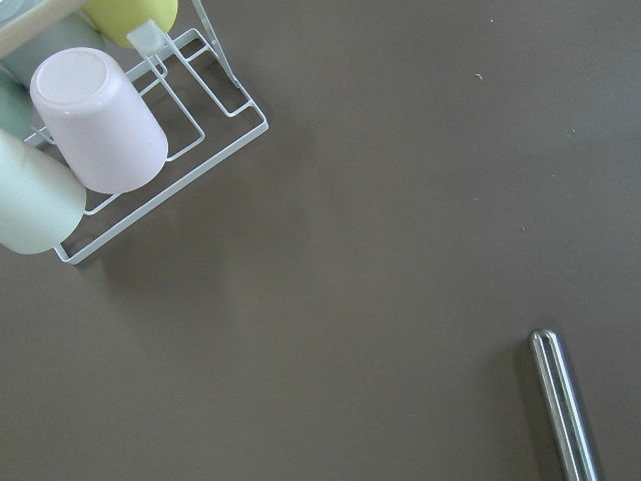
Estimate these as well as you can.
what depth is the surface at (173,390) at
[millimetres] Digits only.
404
What is the direct line distance between the surface at (106,368) and the surface at (322,308) in millimetres? Digits only.
198
What's the depth to the surface at (593,264) in millimetres? Digits only.
406
In this photo, does the surface at (106,368) lie less than 200 millimetres from the point the shot was taken from? Reply YES or NO.
NO
What is the distance between the surface at (173,390) and the surface at (619,131), measured point to point in millimetres? Digits only.
466
How far would I have to move to get from the surface at (593,264) to the surface at (203,446) in a straight line in millimetres? Digits only.
370
